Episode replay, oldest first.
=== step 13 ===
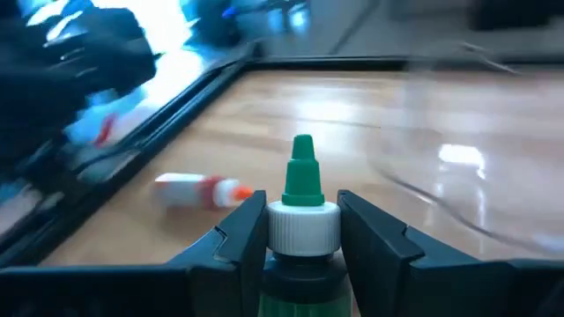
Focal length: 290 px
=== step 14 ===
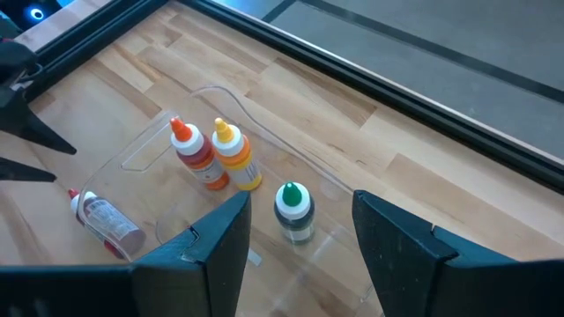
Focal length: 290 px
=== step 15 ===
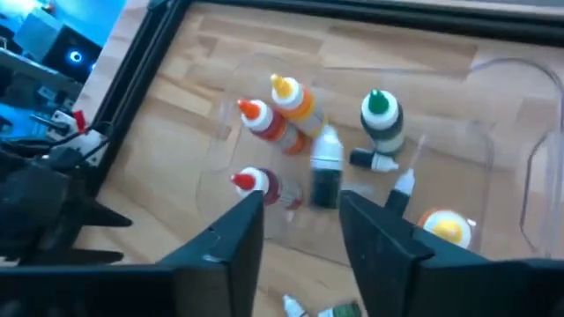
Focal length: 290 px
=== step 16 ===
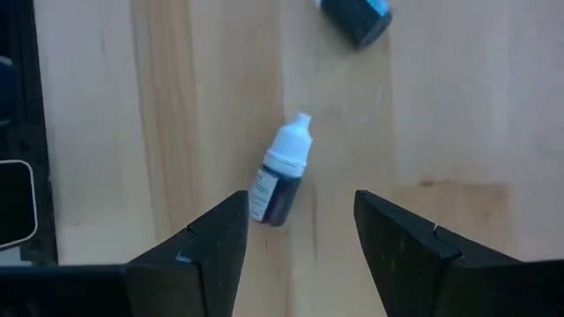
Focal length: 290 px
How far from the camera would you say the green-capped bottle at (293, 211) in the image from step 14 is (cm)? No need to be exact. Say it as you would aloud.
twenty-two centimetres
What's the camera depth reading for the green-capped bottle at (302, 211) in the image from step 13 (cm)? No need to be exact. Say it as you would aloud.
nine centimetres
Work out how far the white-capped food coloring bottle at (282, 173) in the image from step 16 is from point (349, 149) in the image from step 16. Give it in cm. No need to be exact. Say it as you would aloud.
three centimetres
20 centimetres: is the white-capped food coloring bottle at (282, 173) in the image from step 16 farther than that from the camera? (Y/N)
N
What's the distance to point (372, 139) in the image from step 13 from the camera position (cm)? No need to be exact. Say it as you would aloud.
thirty-three centimetres
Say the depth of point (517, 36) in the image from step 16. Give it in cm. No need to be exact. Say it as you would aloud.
eleven centimetres
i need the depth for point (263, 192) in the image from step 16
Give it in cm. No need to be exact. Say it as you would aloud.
twelve centimetres
